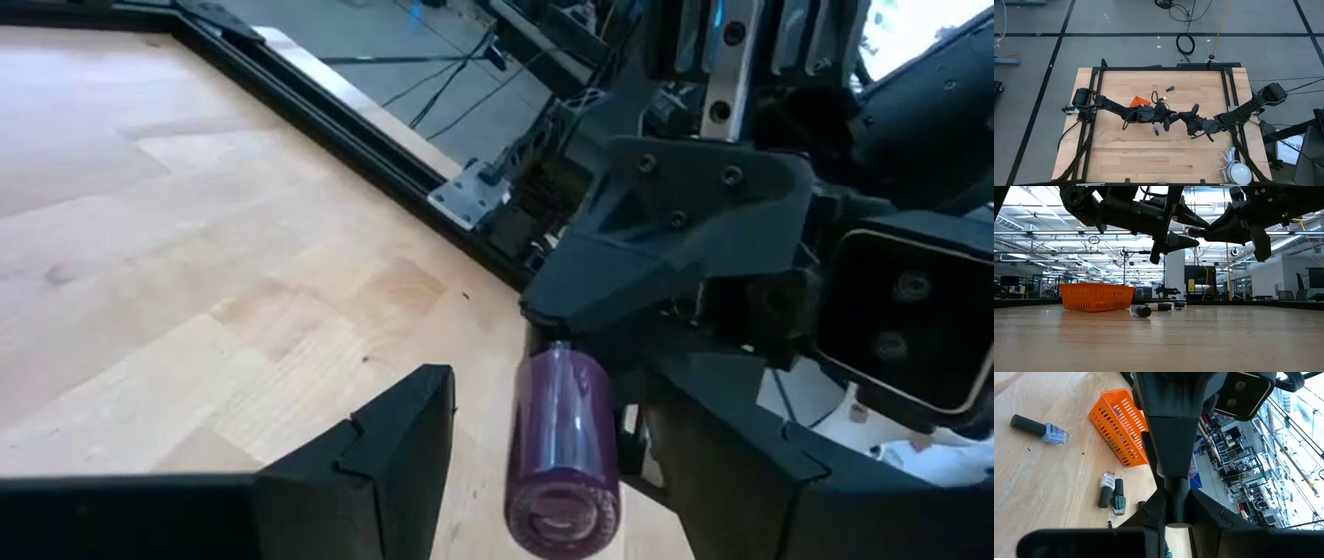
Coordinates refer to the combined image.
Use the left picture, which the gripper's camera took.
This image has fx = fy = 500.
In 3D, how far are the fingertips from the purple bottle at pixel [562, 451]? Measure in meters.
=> Approx. 0.031 m
